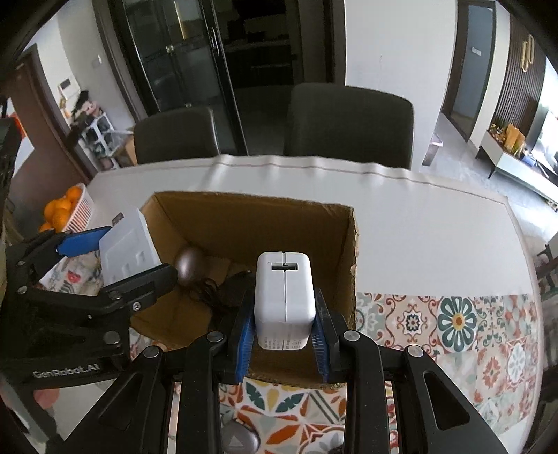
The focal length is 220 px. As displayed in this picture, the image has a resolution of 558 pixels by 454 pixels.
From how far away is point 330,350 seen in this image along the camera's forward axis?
7.0 cm

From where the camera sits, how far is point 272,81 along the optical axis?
2471mm

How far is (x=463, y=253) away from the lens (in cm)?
29.3

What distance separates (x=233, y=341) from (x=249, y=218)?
0.504 feet

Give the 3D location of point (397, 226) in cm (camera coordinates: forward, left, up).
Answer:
(34.1, -20.3, 2.5)

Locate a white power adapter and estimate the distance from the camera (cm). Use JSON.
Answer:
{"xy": [284, 293], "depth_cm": 9.7}

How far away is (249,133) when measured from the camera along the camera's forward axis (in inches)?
73.40

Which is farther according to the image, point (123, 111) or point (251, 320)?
point (123, 111)

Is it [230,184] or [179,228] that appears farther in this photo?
[230,184]

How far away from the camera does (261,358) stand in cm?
25.0

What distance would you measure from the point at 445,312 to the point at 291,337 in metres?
0.296

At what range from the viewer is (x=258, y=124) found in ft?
6.391

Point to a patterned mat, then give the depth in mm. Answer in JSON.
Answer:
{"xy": [453, 321], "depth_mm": 236}

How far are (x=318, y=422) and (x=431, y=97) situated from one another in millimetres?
1458

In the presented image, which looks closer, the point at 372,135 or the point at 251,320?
the point at 251,320

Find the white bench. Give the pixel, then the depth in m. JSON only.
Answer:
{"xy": [419, 224], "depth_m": 0.338}

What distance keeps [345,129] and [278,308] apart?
58.0 cm

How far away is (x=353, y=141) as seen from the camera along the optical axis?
21.17 inches

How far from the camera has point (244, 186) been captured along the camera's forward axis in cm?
42.8

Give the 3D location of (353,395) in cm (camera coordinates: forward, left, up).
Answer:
(5.0, -2.2, -4.7)
